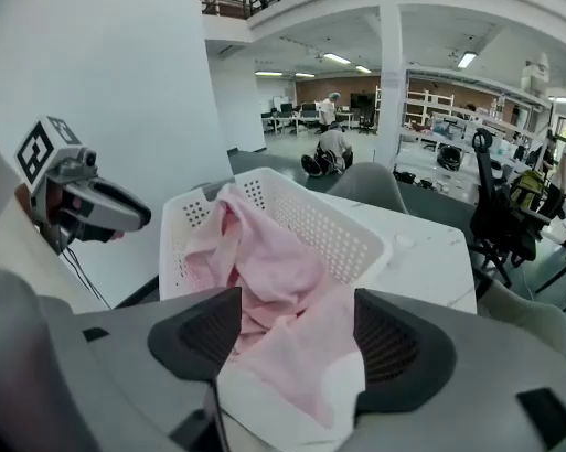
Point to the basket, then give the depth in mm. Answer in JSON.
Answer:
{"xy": [324, 225], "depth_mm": 278}

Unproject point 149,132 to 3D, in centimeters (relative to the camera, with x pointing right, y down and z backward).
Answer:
(-89.6, -58.3, -84.2)

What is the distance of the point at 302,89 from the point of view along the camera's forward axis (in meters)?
5.363

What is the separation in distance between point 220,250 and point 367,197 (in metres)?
0.817

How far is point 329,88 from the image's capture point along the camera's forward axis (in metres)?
5.124

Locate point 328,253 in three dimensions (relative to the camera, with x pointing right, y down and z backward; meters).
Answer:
(0.083, 0.051, -0.301)

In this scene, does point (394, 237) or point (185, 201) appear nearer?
point (185, 201)

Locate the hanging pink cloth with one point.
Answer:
[288, 337]

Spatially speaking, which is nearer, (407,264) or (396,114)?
(407,264)

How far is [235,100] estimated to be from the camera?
12.678 feet

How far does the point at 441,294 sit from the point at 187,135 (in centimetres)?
155.9

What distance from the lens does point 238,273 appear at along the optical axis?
9.41 inches

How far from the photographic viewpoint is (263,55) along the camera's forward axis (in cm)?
336.4

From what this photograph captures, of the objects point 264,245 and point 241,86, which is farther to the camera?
point 241,86

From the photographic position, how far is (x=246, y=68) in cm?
355.8

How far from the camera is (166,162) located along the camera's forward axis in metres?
1.011

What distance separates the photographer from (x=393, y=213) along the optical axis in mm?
528

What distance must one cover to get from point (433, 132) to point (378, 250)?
2490mm

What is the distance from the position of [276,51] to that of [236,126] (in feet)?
7.979
